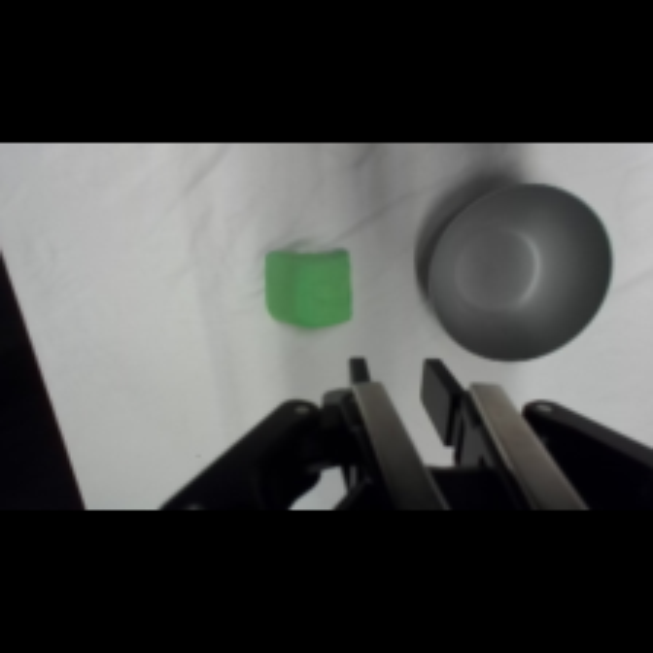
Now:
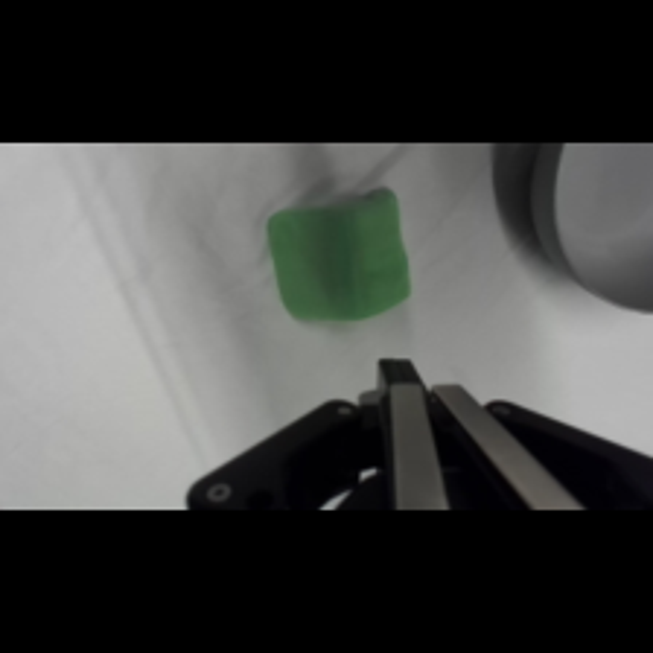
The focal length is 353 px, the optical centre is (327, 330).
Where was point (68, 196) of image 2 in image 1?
[149, 219]
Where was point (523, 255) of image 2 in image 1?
[430, 306]
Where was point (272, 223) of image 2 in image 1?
[269, 257]
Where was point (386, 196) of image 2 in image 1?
[343, 254]
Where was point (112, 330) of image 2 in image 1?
[156, 305]
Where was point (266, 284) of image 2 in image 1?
[259, 294]
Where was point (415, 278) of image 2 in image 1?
[356, 308]
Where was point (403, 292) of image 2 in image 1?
[346, 316]
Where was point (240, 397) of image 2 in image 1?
[229, 365]
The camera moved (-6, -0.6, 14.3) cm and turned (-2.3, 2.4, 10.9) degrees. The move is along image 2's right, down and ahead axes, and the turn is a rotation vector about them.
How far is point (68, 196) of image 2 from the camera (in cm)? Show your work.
Match in image 1: (149, 219)
Lens distortion: small
Without the rotation = (149, 219) rotated by (2.3, -2.4, -10.9) degrees = (108, 239)
Disparity in y = 239 − 196 = 43 px
Pixels from centre = 239 − 330 = -91 px
Depth = (focal length × move down − pixels from centre × move ahead) ÷ disparity = (353 × (-0.6) − (-91) × 14.3) ÷ 43 = (-211.8 − (-1301.3)) ÷ 43 = 1089.5 ÷ 43 = 25.3 cm
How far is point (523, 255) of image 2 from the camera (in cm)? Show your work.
Match in image 1: (430, 306)
Lens distortion: small
Without the rotation = (430, 306) rotated by (2.3, -2.4, -10.9) degrees = (407, 275)
Disparity in x = 407 − 523 = -116 px
Pixels from centre = 407 − 327 = 80 px
Depth = (focal length × move right − pixels from centre × move ahead) ÷ disparity = (353 × (-6) − 80 × 14.3) ÷ (-116) = (-2118 − 1144) ÷ (-116) = -3262 ÷ (-116) = 28.1 cm
